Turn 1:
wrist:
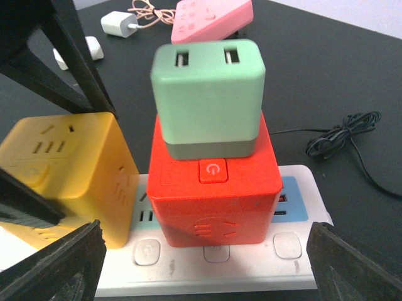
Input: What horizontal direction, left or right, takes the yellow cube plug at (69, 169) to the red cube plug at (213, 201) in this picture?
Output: right
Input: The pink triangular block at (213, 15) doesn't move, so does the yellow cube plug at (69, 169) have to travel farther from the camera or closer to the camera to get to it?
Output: farther
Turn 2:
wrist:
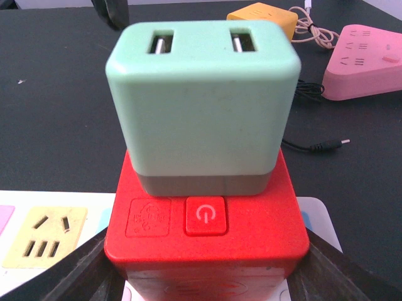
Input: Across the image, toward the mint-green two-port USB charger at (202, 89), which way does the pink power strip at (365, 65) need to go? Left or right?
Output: left
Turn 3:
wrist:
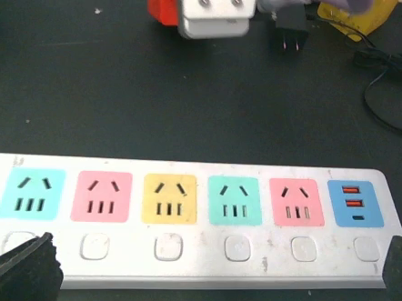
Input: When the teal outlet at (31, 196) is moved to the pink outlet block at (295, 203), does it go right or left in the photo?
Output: right
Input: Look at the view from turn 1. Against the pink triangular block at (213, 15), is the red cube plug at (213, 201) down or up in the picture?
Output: down
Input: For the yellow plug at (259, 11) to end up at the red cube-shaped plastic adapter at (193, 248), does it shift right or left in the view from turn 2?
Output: left
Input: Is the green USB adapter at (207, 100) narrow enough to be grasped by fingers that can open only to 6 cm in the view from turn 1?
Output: Yes.
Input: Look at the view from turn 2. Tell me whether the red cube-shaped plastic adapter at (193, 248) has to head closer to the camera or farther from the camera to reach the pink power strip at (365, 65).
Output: farther
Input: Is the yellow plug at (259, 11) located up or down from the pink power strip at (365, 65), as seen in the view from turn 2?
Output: up
